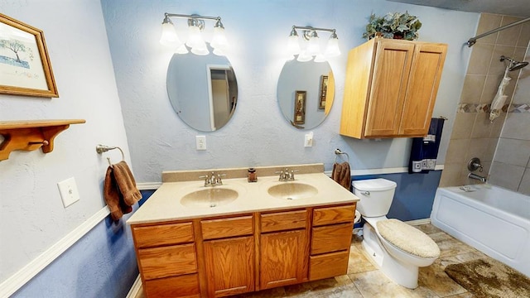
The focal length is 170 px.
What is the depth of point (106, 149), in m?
1.10
